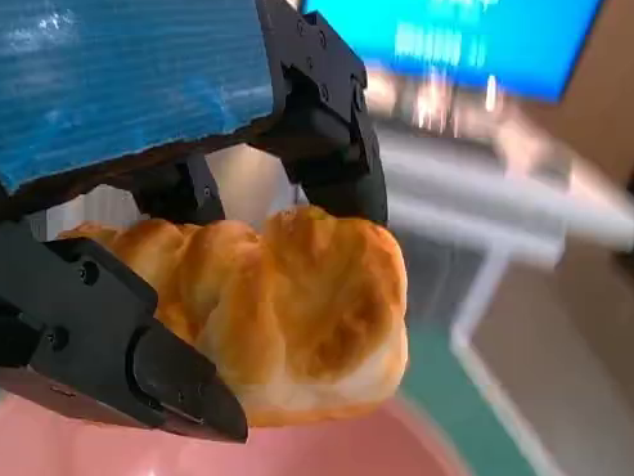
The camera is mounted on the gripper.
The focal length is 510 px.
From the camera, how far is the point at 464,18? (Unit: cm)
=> 93.2 cm
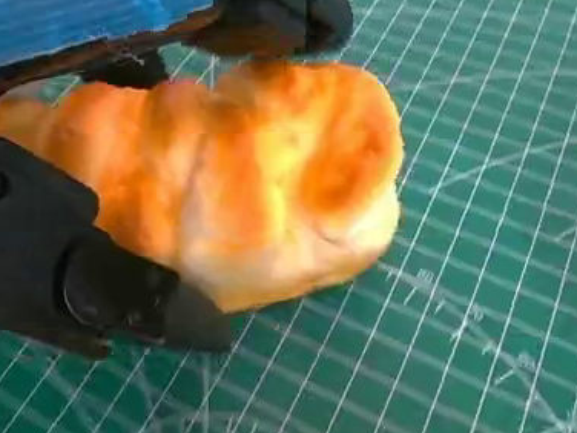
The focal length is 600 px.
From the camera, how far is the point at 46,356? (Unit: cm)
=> 14.7 cm
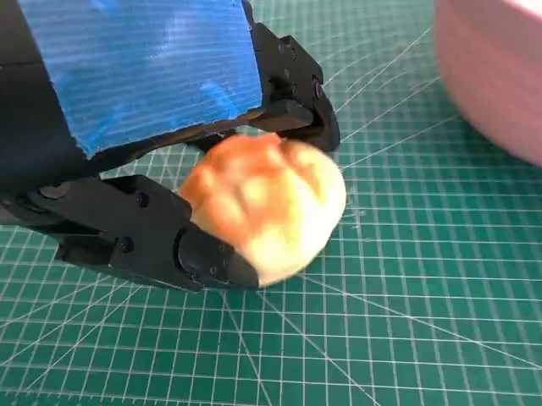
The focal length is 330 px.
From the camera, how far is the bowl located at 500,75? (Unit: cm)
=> 13.9 cm
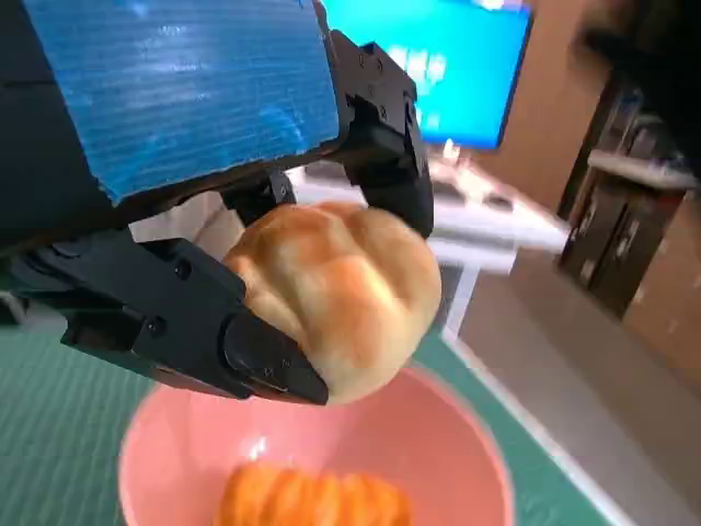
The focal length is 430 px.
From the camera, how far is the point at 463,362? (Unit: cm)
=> 48.4 cm
